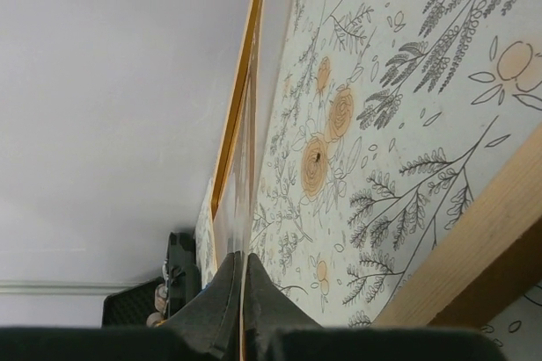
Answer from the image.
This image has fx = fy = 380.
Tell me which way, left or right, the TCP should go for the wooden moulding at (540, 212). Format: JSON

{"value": "right"}

